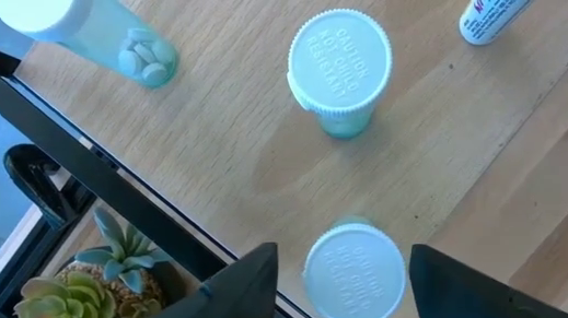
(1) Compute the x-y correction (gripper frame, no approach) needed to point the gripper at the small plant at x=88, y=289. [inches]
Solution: Move the gripper 6.6 inches left and 3.3 inches down.
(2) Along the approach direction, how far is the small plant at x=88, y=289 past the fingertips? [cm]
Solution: 10.7 centimeters from the fingertips.
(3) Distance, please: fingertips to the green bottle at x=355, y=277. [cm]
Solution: roughly 1.9 centimeters
